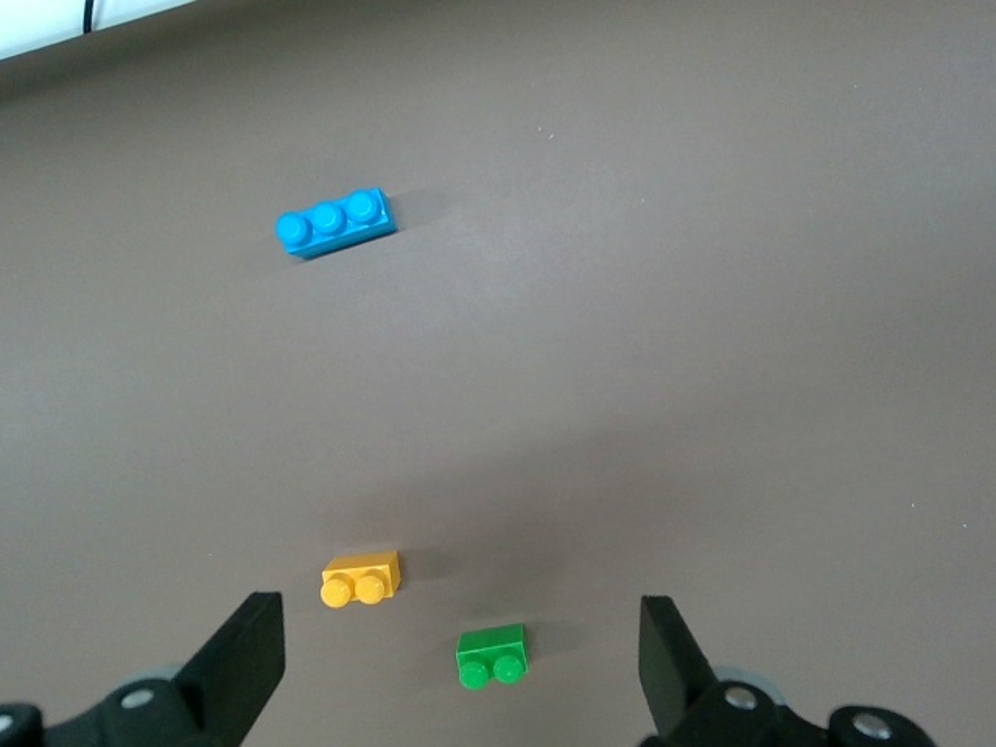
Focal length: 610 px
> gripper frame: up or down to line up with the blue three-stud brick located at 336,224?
up
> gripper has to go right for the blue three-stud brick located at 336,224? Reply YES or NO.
NO
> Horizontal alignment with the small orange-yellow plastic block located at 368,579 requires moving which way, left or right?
left
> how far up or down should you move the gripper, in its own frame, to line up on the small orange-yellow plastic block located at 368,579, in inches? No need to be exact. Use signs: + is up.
-6
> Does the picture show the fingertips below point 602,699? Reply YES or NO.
NO
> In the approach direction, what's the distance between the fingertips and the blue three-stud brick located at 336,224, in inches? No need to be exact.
15
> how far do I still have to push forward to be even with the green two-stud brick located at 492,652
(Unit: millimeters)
365
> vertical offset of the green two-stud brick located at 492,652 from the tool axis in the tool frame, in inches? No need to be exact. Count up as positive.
-9
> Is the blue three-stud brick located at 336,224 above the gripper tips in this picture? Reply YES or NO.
YES
